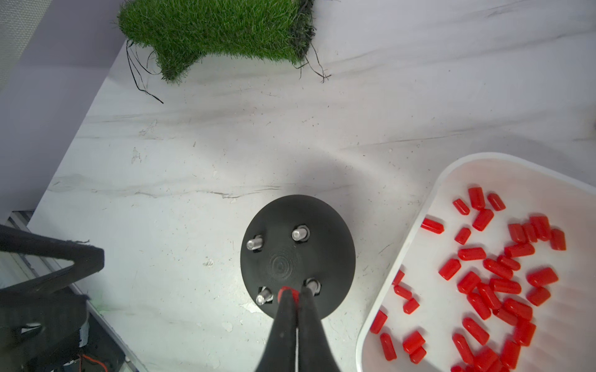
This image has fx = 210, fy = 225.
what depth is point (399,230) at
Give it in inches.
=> Somewhere near 10.1 in.
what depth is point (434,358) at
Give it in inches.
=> Somewhere near 8.9 in.
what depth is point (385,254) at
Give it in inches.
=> Somewhere near 10.1 in.
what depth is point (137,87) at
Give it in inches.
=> Somewhere near 16.2 in.
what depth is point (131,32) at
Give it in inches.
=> Somewhere near 14.2 in.
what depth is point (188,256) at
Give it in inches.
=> Somewhere near 12.8 in.
